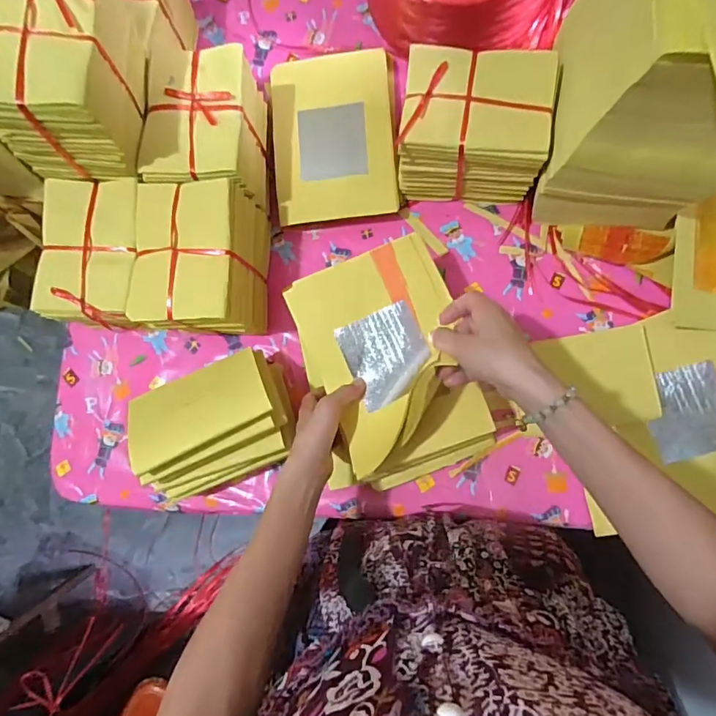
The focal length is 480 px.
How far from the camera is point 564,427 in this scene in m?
0.366

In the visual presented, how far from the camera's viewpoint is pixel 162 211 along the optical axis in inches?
21.76

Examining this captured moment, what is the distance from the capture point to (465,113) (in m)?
0.522

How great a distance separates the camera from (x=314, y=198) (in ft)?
2.099

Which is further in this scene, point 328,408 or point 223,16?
point 223,16

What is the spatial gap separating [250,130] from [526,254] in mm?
385

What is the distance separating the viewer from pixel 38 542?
1.394 meters

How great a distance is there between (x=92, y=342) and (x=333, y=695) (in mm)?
581

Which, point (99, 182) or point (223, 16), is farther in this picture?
point (223, 16)

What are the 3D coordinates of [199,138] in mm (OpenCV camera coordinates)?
(-184, -254, 551)

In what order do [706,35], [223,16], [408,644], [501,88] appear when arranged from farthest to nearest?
[223,16]
[501,88]
[706,35]
[408,644]

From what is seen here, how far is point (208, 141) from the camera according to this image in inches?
21.76

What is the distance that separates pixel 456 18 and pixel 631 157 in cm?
31.1

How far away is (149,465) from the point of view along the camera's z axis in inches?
20.07

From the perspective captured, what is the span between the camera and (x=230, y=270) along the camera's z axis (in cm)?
54.0

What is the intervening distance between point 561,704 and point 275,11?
2.864 feet

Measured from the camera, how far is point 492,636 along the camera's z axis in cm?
28.7

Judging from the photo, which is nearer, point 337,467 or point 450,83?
point 450,83

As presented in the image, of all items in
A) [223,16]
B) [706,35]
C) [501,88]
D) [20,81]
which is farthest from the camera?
[223,16]

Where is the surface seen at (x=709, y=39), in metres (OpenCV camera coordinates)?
(0.247, -0.224, 0.335)

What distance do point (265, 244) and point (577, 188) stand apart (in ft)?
1.268

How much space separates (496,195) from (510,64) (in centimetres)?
14.3

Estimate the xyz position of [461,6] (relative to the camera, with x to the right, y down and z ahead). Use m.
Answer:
(0.129, -0.438, 0.593)
